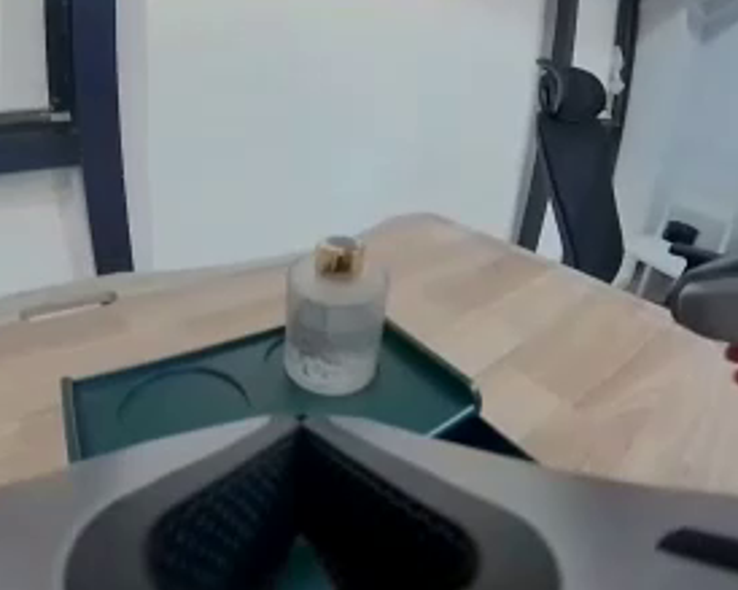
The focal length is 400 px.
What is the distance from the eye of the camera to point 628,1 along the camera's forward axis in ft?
5.795

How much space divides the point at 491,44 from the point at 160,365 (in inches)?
56.85

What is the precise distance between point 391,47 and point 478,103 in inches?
18.32

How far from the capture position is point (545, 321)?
0.510 m

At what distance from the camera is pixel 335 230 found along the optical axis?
112.2cm

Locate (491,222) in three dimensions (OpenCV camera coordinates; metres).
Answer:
(0.520, -0.294, 1.702)

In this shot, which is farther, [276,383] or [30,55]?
[30,55]

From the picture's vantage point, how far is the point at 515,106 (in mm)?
1480

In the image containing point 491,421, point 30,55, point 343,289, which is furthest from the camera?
point 30,55

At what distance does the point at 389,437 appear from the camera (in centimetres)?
10.3

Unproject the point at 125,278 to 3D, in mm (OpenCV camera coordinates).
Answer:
(-315, -13, 471)

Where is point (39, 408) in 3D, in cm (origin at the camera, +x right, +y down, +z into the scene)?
(-26.6, 10.6, 27.1)

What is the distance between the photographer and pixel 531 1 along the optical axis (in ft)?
4.240

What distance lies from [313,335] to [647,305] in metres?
0.543

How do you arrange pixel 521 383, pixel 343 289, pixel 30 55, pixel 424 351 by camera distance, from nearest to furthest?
pixel 343 289
pixel 424 351
pixel 521 383
pixel 30 55

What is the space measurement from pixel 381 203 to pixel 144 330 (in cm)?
91.4

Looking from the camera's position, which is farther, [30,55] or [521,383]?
[30,55]

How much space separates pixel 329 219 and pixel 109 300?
731mm

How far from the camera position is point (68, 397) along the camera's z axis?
0.201 meters

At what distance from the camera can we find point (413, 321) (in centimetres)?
48.0

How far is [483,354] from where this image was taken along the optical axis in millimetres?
439

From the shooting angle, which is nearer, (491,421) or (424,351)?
(424,351)

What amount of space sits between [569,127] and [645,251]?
51.32 inches
